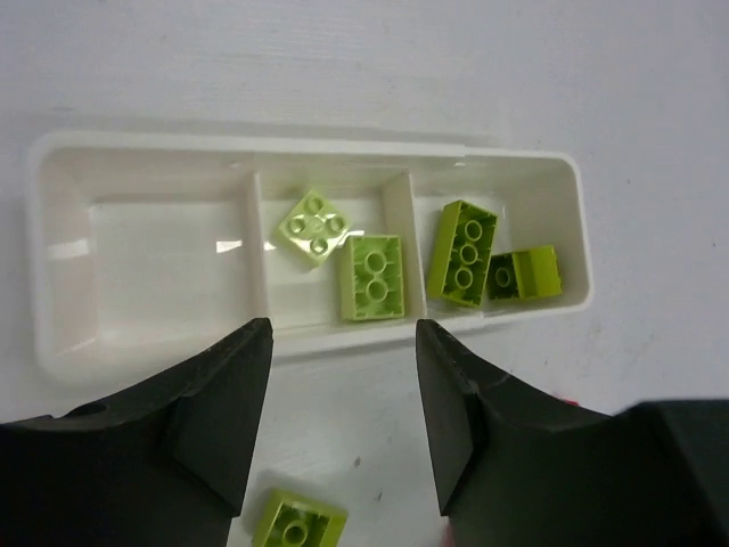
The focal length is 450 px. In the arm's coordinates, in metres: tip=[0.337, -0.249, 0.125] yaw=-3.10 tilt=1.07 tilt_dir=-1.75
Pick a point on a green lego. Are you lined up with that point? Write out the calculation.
Green lego: pixel (370, 267)
Going straight down, the gripper lands at: (307, 331)
Gap right in the picture ≈ 0.048 m
Gap up in the picture ≈ 0.038 m
Picture right, in the arm's axes = (cos(yaw), sin(yaw)) = (cos(-3.10), sin(-3.10)) = (-0.999, -0.042)
Picture up, in the arm's axes = (-sin(yaw), cos(yaw)) = (0.042, -0.999)
Move = gap right · picture right + gap up · picture up = 0.048 · (-0.999, -0.042) + 0.038 · (0.042, -0.999) = (-0.046, -0.040) m
Goal = tip + move = (0.337, -0.249) + (-0.046, -0.040) = (0.291, -0.289) m
Length of the move = √((-0.046)² + (-0.040)²) = 0.061 m
Lined up (within 0.02 m)? 0.061 ≥ 0.02, so no
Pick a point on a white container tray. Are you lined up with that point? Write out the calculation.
White container tray: pixel (157, 256)
Going straight down, the gripper lands at: (307, 331)
Gap right in the picture ≈ -0.066 m
Gap up in the picture ≈ 0.040 m
Picture right, in the arm's axes = (cos(yaw), sin(yaw)) = (cos(-3.10), sin(-3.10)) = (-0.999, -0.042)
Picture up, in the arm's axes = (-sin(yaw), cos(yaw)) = (0.042, -0.999)
Move = gap right · picture right + gap up · picture up = -0.066 · (-0.999, -0.042) + 0.040 · (0.042, -0.999) = (0.068, -0.037) m
Goal = tip + move = (0.337, -0.249) + (0.068, -0.037) = (0.405, -0.286) m
Length of the move = √(0.068² + (-0.037)²) = 0.077 m
Lined up (within 0.02 m)? 0.077 ≥ 0.02, so no
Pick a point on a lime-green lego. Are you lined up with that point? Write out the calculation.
Lime-green lego: pixel (464, 239)
Going straight down, the gripper lands at: (307, 331)
Gap right in the picture ≈ 0.112 m
Gap up in the picture ≈ 0.059 m
Picture right, in the arm's axes = (cos(yaw), sin(yaw)) = (cos(-3.10), sin(-3.10)) = (-0.999, -0.042)
Picture up, in the arm's axes = (-sin(yaw), cos(yaw)) = (0.042, -0.999)
Move = gap right · picture right + gap up · picture up = 0.112 · (-0.999, -0.042) + 0.059 · (0.042, -0.999) = (-0.109, -0.064) m
Goal = tip + move = (0.337, -0.249) + (-0.109, -0.064) = (0.228, -0.313) m
Length of the move = √((-0.109)² + (-0.064)²) = 0.126 m
Lined up (within 0.02 m)? 0.126 ≥ 0.02, so no
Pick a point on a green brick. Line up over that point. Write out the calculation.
Green brick: pixel (522, 274)
Going straight down, the gripper lands at: (307, 331)
Gap right in the picture ≈ 0.147 m
Gap up in the picture ≈ 0.038 m
Picture right, in the arm's axes = (cos(yaw), sin(yaw)) = (cos(-3.10), sin(-3.10)) = (-0.999, -0.042)
Picture up, in the arm's axes = (-sin(yaw), cos(yaw)) = (0.042, -0.999)
Move = gap right · picture right + gap up · picture up = 0.147 · (-0.999, -0.042) + 0.038 · (0.042, -0.999) = (-0.145, -0.044) m
Goal = tip + move = (0.337, -0.249) + (-0.145, -0.044) = (0.192, -0.293) m
Length of the move = √((-0.145)² + (-0.044)²) = 0.152 m
Lined up before moving (within 0.02 m)? 0.152 ≥ 0.02, so no
